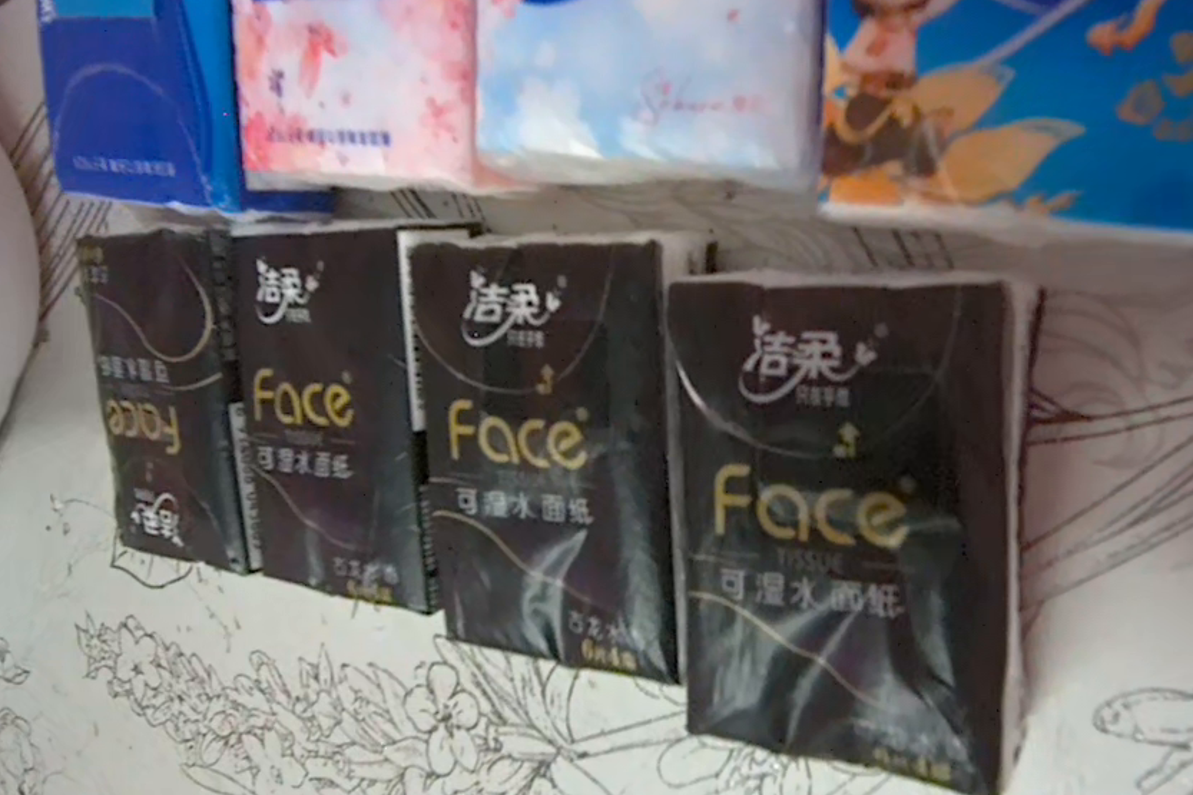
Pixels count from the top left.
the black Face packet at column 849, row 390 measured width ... 4 cm
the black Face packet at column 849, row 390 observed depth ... 12 cm
